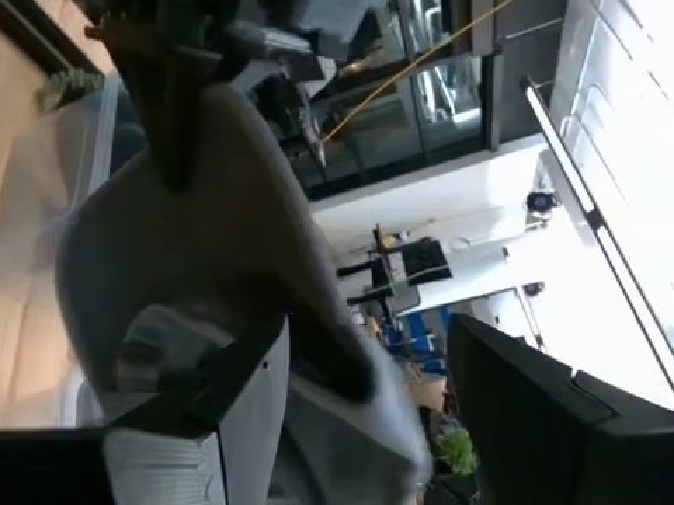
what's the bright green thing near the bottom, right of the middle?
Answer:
it looks like a leafy plant.
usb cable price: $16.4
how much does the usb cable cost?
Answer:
the usb cable costs $16.4.
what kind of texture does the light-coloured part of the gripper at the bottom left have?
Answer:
thin parallel ridges
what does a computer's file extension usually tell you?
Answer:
it usually tells you what type of file it is, like .txt for plain text.
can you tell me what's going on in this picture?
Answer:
it's a tilted, slightly blurry view of an indoor workspace, with dark gripper jaws at the bottom, a big grey object up close, and white walls and equipment behind.
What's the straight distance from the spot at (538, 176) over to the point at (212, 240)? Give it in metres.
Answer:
5.74 m
